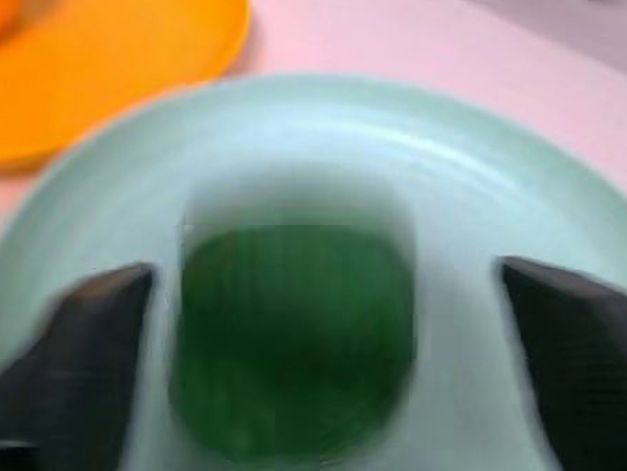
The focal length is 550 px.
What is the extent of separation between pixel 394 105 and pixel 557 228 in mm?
71

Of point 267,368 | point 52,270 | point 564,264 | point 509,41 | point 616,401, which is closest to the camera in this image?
point 616,401

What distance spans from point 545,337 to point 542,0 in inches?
12.22

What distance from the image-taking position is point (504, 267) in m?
0.103

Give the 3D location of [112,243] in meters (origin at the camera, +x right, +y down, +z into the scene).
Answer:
(-0.057, 0.002, 0.153)

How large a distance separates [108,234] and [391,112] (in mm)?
112

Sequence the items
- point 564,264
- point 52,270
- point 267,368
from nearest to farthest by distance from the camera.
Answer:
point 267,368 < point 52,270 < point 564,264

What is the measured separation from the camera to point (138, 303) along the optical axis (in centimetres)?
8.8

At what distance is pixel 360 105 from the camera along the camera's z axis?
8.14 inches

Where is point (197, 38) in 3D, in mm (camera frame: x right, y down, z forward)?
(-49, -84, 232)

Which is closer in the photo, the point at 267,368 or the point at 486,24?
the point at 267,368

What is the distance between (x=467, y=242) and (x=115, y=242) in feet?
0.360

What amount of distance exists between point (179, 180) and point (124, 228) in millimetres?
26

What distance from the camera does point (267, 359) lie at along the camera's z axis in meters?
0.105

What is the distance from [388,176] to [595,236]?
2.70 inches

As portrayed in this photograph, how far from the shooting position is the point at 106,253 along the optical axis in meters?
0.150

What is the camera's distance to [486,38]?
0.290 metres

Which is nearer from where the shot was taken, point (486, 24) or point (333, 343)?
point (333, 343)

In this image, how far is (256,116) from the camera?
19.5 cm

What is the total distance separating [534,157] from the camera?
0.654 feet

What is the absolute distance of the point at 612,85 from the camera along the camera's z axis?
0.904 feet

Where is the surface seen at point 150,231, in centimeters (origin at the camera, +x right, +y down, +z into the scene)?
(-4.8, -0.1, 16.0)

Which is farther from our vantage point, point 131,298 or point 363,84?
point 363,84
